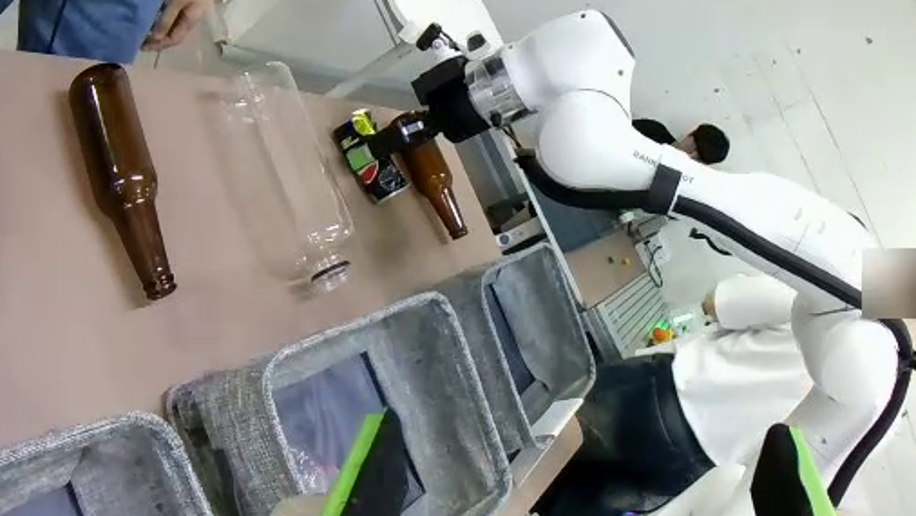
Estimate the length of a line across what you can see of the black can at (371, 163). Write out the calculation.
Physical size ≈ 10.6 cm
Endpoints: (348, 121), (391, 197)
Apparent size = √((391 − 348)² + (197 − 121)²) = 87 px
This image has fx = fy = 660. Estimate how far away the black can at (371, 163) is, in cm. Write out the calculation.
Distance from the camera = focal length × physical size ÷ apparent size = 660 × 10.6 ÷ 87 = 80.4 cm
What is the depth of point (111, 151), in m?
0.415
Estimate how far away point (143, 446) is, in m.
0.320
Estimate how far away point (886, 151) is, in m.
2.589
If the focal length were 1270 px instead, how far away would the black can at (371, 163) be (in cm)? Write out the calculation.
Distance from the camera = focal length × physical size ÷ apparent size = 1270 × 10.6 ÷ 87 = 154.7 cm
